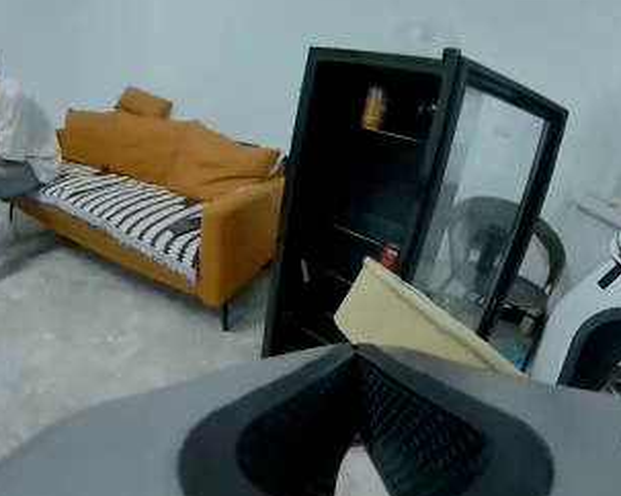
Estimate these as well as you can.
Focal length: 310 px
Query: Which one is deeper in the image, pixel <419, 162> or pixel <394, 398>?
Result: Pixel <419, 162>.
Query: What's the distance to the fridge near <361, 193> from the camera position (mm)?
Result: 981 mm.
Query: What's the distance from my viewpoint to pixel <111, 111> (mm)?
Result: 1626 mm.
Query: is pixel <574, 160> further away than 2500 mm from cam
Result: No.
